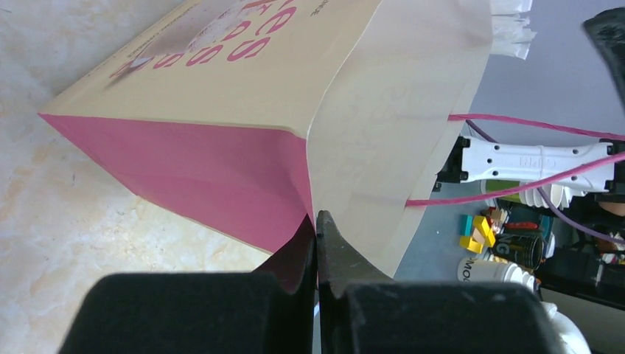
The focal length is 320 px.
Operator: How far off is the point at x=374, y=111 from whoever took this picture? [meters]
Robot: Somewhere near 0.236 m.
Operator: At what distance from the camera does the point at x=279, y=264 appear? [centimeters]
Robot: Around 8.5 cm.
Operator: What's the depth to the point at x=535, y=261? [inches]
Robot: Roughly 31.7 in.
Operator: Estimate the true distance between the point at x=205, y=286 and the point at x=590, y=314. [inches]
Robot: 137.4 in or so.
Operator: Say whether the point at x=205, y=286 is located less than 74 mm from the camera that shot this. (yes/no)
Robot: Yes
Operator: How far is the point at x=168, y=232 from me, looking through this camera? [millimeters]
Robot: That's 353 mm.
